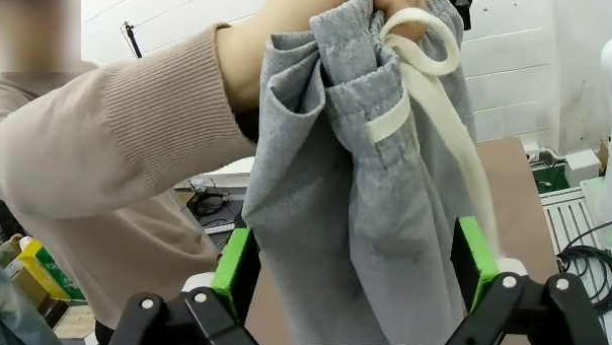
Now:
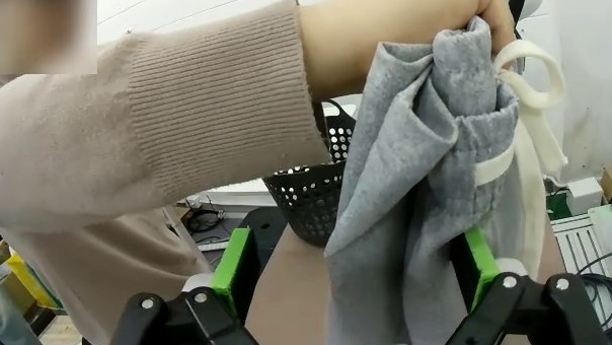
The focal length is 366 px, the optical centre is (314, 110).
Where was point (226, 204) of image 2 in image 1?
[230, 186]
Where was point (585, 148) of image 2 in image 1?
[582, 121]
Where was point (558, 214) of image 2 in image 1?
[556, 187]
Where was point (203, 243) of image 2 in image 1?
[209, 225]
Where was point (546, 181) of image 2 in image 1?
[545, 153]
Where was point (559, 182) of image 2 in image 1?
[558, 154]
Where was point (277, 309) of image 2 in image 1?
[275, 284]
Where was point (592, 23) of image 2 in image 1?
out of view
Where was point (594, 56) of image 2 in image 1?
[588, 29]
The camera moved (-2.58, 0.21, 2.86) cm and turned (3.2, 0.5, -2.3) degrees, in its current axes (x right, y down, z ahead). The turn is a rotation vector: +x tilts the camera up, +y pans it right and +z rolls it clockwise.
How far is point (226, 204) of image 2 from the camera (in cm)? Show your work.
In image 1: (230, 186)
Lens distortion: small
With the camera's turn undone = (230, 186) rotated by (-3.2, -0.5, 2.3) degrees = (222, 204)
Shift in x = 222 - 226 = -4 px, too small to triangulate
Depth by eye: about 230.1 cm
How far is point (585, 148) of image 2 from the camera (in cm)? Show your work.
In image 1: (582, 121)
Lens distortion: too large to triangulate
Depth by eye: about 152.6 cm
